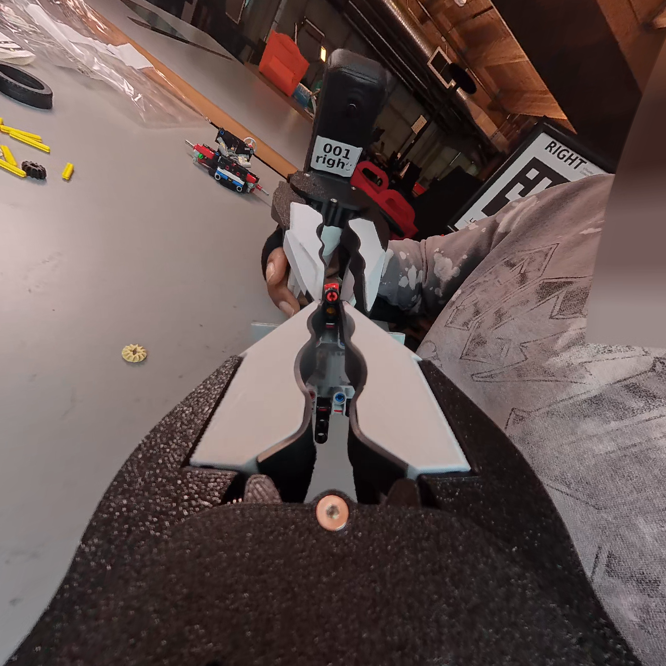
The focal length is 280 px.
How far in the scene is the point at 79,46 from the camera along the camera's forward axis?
35.4 centimetres

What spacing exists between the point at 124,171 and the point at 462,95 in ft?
21.447

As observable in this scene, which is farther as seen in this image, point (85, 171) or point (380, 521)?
point (85, 171)

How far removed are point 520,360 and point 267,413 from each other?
231 mm

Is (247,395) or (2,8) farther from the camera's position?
(2,8)

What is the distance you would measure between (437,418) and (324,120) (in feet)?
0.766

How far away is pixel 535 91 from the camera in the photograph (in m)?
4.440

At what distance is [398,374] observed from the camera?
3.53 inches

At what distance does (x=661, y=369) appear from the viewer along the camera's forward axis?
0.559 ft

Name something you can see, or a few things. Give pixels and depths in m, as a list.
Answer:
- black gear [34, 169]: 0.213 m
- red pin [331, 295]: 0.138 m
- partly built lego car [230, 162]: 0.404 m
- black tyre [25, 86]: 0.261 m
- grey table [108, 288]: 0.196 m

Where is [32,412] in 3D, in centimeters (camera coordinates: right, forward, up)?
(-14.1, 13.1, -3.7)

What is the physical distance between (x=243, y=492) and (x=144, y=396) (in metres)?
0.138

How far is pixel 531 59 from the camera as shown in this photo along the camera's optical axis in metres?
3.110

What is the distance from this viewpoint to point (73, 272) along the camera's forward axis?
188 millimetres

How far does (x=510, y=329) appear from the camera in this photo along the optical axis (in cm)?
25.0

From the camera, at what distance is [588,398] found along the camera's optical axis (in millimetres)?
187

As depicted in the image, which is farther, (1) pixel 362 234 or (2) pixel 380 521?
(1) pixel 362 234

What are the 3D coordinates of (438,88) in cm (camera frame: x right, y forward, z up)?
(179.7, 475.4, 416.4)
